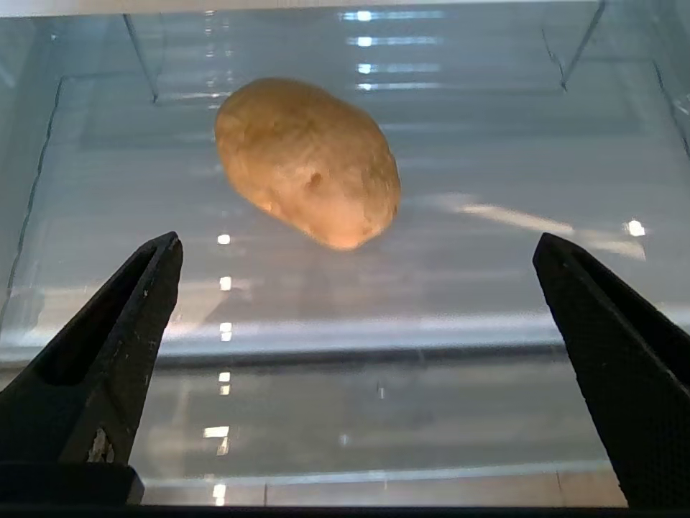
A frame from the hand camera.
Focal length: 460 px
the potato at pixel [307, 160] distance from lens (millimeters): 211
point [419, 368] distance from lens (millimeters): 265
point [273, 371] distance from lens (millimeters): 261
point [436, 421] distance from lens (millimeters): 261
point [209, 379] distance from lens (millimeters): 259
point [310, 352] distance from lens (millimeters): 261
